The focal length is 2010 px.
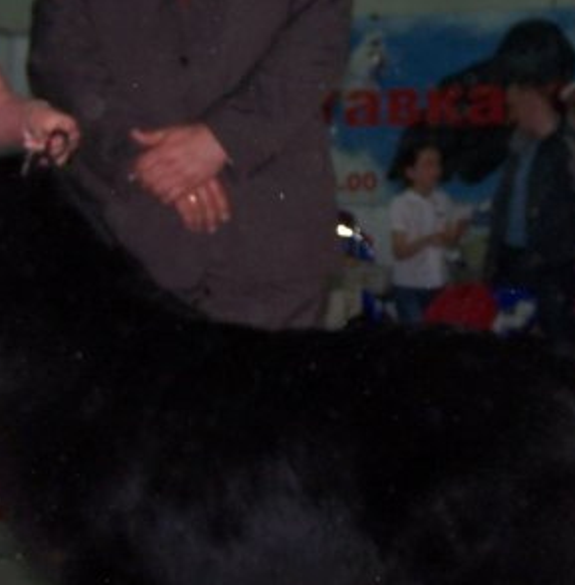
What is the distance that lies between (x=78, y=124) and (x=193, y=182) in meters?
0.28

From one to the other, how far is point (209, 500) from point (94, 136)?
2.93 feet

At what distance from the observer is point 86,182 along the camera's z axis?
356 cm

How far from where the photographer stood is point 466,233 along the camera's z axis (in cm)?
1220

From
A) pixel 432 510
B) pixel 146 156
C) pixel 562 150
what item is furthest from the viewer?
pixel 562 150

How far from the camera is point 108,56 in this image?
365 centimetres

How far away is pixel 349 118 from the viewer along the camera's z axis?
1252cm

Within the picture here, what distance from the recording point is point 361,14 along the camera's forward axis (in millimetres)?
13935

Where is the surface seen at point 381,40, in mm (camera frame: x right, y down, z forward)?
(583, -1570, 12535)

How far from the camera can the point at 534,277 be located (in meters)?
9.49

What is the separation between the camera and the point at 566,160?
9.34 m

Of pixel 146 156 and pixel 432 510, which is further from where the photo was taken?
pixel 146 156

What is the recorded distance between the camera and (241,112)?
356 centimetres

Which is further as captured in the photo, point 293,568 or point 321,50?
point 321,50

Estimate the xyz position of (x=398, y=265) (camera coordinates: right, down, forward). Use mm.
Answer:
(627, -152, 11351)

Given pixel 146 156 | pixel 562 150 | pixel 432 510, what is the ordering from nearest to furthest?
1. pixel 432 510
2. pixel 146 156
3. pixel 562 150

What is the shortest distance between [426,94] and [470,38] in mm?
429

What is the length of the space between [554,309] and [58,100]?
20.2 ft

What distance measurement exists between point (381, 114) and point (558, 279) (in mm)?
3209

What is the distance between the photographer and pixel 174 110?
3630mm

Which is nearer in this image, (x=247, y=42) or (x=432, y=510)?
(x=432, y=510)

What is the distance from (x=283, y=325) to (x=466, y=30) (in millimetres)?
8922

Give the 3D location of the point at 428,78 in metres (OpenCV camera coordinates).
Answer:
(0.87, -1.31, 12.34)
